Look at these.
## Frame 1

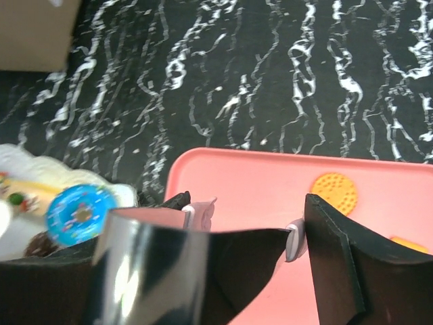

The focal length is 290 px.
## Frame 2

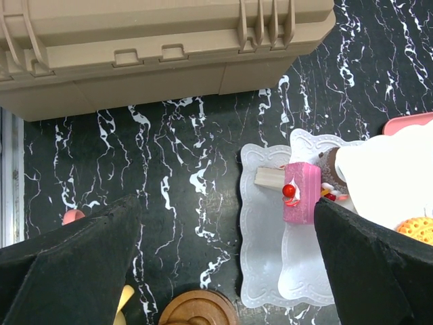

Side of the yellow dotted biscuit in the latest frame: right.
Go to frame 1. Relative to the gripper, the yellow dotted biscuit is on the right.
